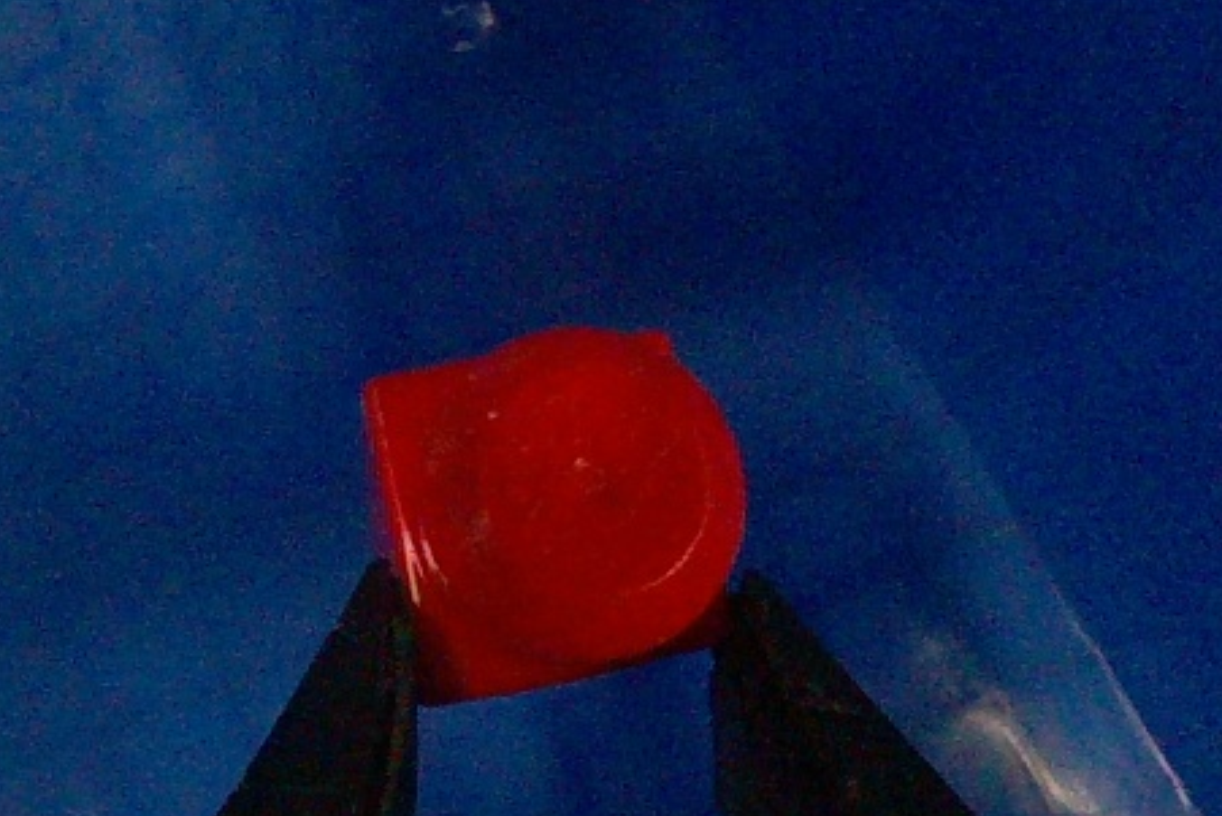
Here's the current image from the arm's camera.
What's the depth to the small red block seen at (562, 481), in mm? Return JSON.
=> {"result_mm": 89}
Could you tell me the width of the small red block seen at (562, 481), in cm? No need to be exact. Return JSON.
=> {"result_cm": 3}
